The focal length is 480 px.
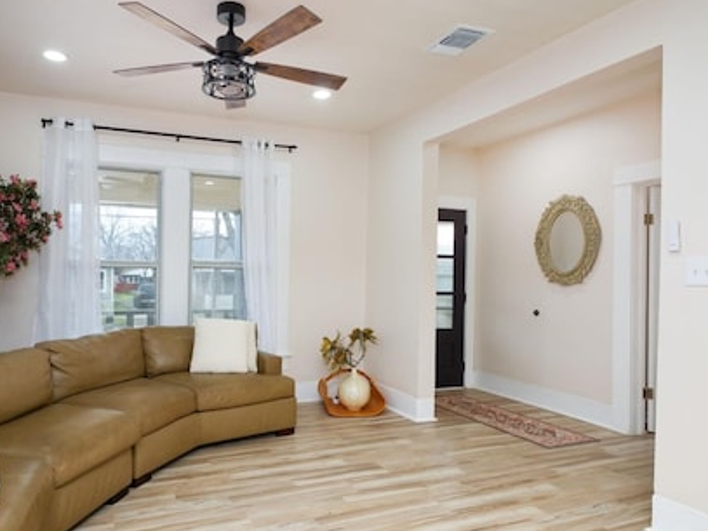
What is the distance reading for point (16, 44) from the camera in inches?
115

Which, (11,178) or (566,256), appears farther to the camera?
(566,256)

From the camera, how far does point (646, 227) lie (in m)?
4.47

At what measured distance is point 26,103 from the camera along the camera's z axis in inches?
149

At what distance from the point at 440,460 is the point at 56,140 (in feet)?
13.2

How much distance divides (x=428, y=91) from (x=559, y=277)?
2263mm

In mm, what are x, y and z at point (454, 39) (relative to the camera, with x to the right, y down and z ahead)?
(608, -1426, 3175)

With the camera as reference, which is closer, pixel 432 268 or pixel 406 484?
pixel 406 484

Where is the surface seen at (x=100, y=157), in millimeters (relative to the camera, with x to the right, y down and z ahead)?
(-2289, -968, 4015)

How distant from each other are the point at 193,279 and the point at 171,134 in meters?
1.38

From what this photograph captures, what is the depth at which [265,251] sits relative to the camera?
4561mm

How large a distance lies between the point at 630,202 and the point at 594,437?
1.99 metres

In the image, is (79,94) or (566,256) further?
(566,256)

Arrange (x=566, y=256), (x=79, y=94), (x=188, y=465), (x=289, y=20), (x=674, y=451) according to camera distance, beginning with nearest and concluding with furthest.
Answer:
(x=289, y=20) → (x=674, y=451) → (x=188, y=465) → (x=79, y=94) → (x=566, y=256)

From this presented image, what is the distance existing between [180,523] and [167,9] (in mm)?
2843

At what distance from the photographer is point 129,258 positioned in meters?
4.19

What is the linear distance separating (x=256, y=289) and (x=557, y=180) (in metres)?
3.17

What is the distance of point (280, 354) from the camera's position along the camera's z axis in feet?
15.3

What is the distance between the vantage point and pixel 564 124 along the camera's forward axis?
502cm

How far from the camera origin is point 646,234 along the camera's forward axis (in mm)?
4465

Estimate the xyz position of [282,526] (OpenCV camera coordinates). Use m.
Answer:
(-0.38, 1.36, 2.41)

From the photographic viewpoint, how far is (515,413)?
4.85m

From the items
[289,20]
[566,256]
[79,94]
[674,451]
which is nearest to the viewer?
[289,20]
